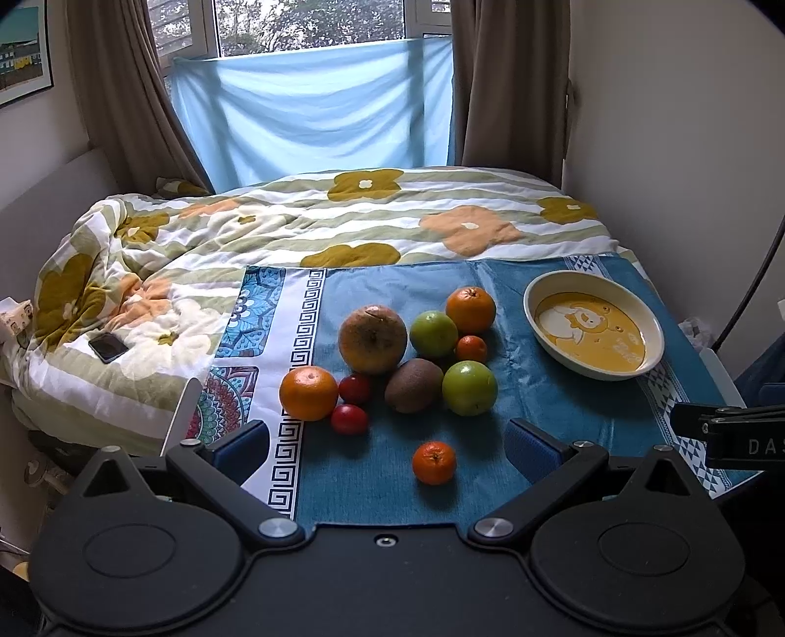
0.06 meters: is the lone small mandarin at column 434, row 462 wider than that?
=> Nope.
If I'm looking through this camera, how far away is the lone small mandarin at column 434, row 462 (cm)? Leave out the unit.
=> 29.5
